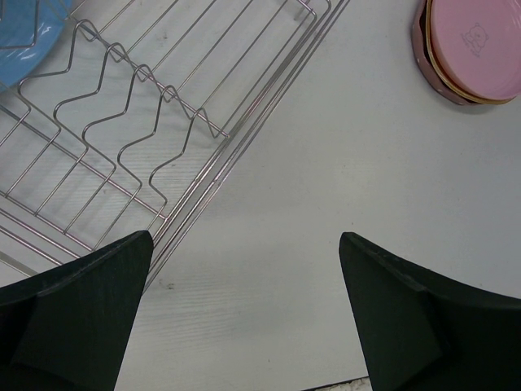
Query: how much further does the gripper need to advance to be level with the yellow plate at [445, 79]
(in millimetres) A rough figure will do.
Result: About 310mm.
Query: Align with the yellow plate at [445, 79]: left or right?
Result: Right.
Query: If I wanted my jaws lined up with the blue plate at [17, 24], how far would I slide sideways in millimetres? A rough figure will do.
Result: Left: 215mm.
Query: Guess how far the rack at [129, 151] is from the lens. (in millimetres) A rough figure will do.
Result: About 328mm.
